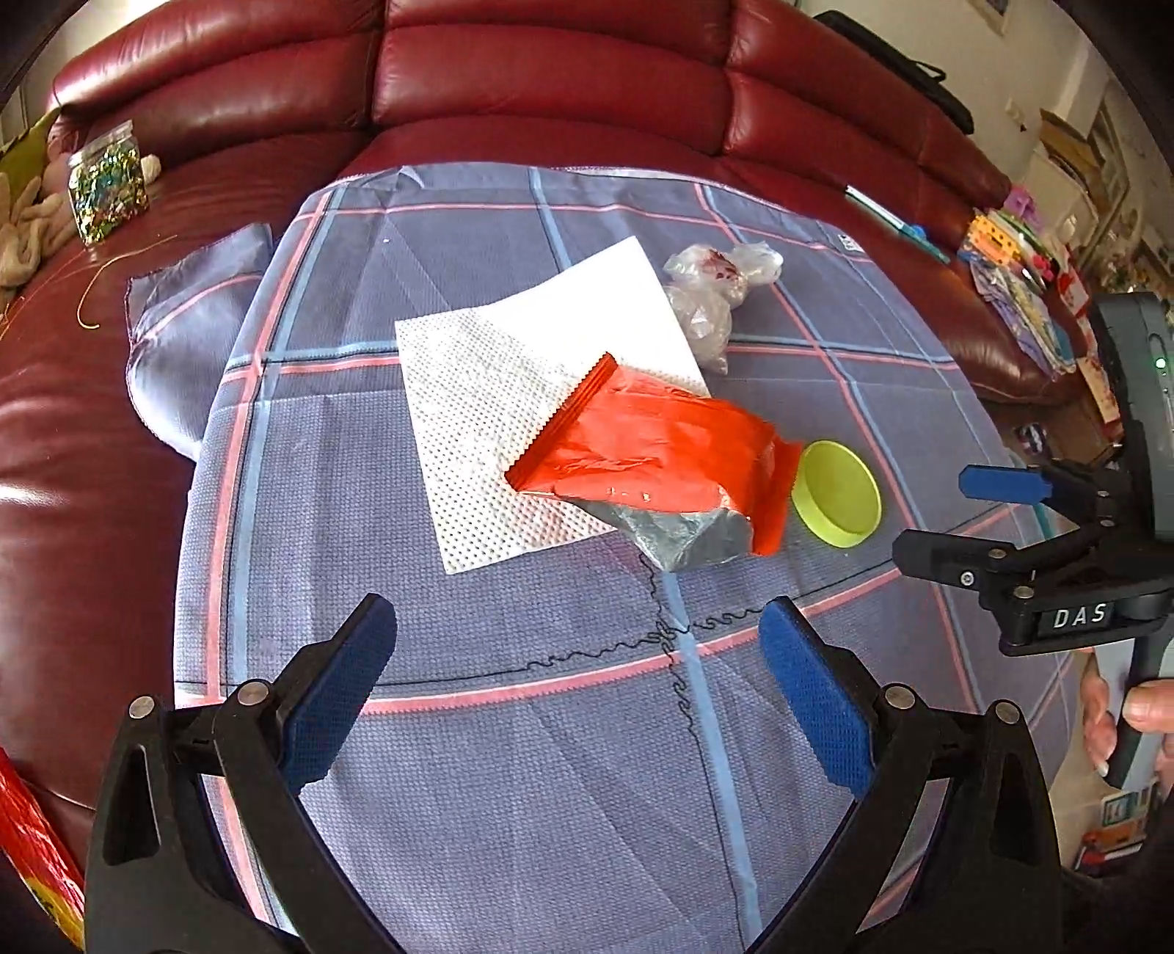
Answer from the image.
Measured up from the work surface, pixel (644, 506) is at 1.0 inches.
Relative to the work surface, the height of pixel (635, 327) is 0.8 inches.
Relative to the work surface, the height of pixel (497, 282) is 0.0 inches.
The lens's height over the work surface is 6.1 inches.
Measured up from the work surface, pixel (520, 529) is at 0.0 inches.
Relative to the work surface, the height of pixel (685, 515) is 1.2 inches.
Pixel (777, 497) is 1.2 inches above the work surface.
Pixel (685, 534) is 0.9 inches above the work surface.
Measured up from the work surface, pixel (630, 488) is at 1.0 inches.
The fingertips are 1.1 inches off the work surface.
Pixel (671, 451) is 1.3 inches above the work surface.
